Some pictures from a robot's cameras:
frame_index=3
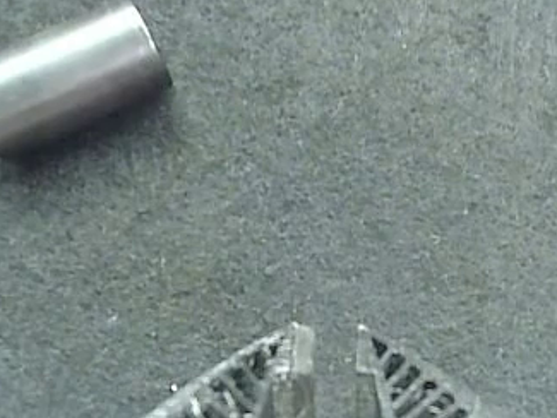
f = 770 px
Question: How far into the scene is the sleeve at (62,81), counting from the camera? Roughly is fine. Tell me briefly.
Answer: I'd say 15 centimetres.

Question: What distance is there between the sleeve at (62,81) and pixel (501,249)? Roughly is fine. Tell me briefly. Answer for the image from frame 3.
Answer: Approximately 9 centimetres.

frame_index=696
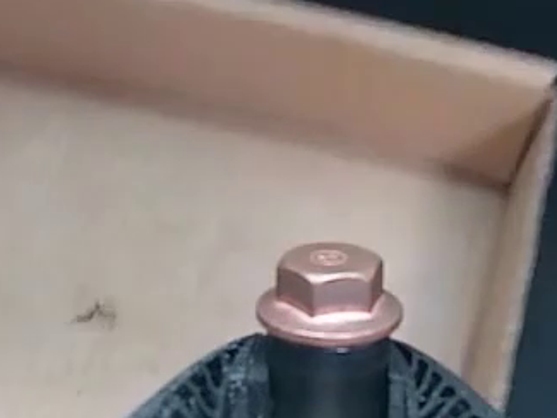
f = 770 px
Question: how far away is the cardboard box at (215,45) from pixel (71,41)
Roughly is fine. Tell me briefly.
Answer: Somewhere around 4 centimetres.

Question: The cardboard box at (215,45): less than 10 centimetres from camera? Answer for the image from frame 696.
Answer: no

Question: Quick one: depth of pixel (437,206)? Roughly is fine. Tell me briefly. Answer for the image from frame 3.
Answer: Pixel (437,206) sits about 16 centimetres away.

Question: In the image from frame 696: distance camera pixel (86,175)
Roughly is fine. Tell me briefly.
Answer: 22 centimetres from the camera.

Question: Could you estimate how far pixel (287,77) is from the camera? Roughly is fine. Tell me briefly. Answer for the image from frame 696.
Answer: Somewhere near 21 centimetres.

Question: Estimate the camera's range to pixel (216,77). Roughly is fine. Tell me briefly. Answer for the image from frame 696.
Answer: About 22 centimetres.

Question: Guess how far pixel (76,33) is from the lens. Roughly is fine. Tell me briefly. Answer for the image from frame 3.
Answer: Roughly 15 centimetres from the viewpoint.

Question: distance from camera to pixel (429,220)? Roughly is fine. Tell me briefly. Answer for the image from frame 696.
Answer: I'd say 20 centimetres.

